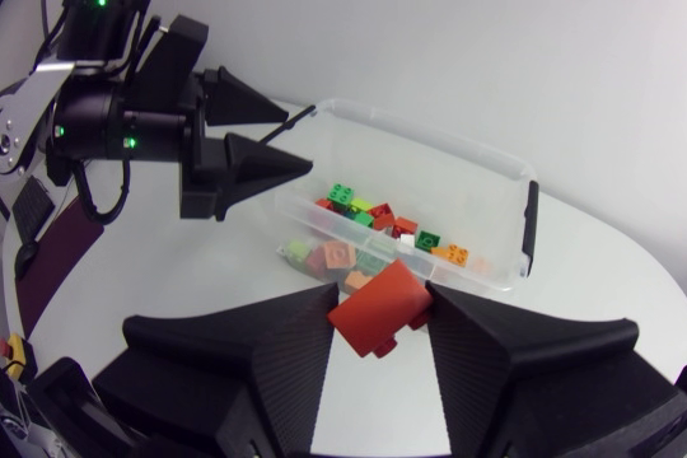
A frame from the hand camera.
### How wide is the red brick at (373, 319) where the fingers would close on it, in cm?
Probably around 2.0 centimeters.

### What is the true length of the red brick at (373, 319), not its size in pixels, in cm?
I'd put the red brick at (373, 319) at 3.3 centimeters.

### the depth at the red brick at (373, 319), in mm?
94 millimeters from the camera.

